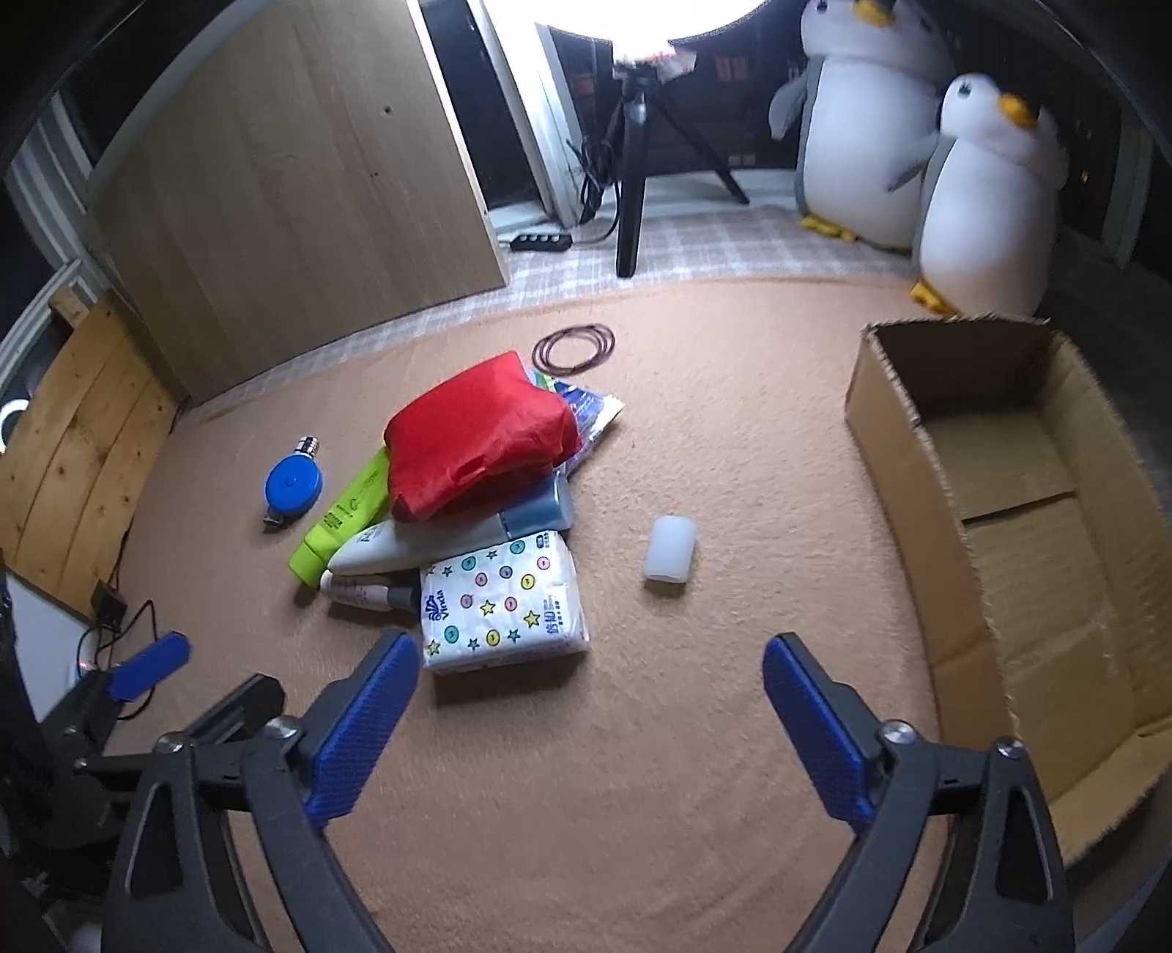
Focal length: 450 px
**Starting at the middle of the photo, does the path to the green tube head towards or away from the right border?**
away from

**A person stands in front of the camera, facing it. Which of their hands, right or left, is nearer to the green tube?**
right

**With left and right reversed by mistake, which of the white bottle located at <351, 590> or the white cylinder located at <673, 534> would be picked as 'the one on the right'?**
the white bottle

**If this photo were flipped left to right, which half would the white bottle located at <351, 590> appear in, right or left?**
right

